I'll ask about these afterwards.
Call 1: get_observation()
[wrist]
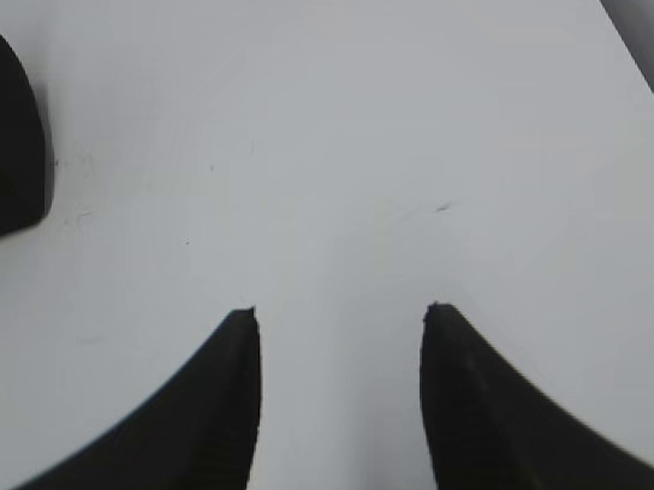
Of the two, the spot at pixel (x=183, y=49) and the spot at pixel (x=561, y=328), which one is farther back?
the spot at pixel (x=183, y=49)
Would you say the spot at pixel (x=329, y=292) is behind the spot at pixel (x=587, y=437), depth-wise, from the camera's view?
yes
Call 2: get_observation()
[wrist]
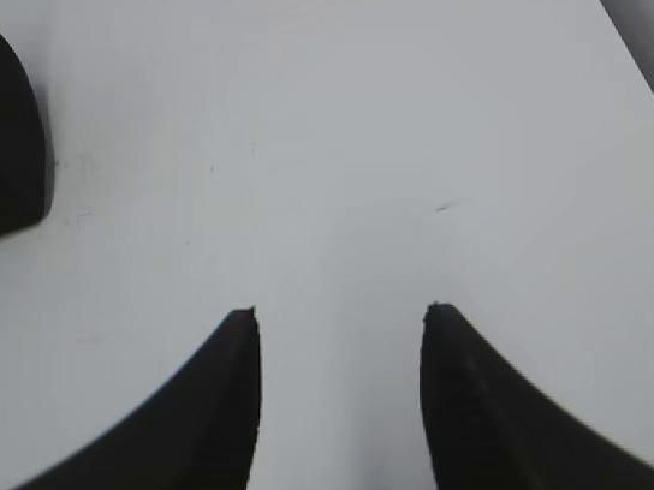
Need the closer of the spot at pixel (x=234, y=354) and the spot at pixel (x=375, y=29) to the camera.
the spot at pixel (x=234, y=354)
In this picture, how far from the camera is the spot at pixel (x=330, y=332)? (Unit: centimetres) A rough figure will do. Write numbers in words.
thirty-four centimetres
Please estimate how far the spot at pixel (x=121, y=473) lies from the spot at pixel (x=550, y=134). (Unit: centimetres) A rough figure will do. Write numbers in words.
thirty-nine centimetres
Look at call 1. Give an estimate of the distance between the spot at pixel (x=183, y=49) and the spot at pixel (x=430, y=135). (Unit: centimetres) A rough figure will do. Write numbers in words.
twenty-one centimetres
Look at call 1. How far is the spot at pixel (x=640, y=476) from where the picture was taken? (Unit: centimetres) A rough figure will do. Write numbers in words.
six centimetres
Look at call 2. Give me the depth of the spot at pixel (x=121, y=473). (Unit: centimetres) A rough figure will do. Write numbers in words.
seven centimetres
